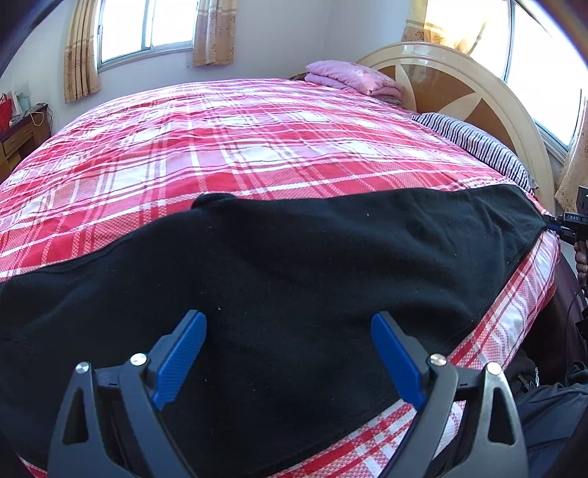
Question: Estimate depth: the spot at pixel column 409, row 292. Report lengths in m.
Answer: It's 0.139 m away.

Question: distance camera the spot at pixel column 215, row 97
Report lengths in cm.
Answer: The depth is 53.0 cm.

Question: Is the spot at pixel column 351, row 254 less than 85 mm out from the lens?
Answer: no

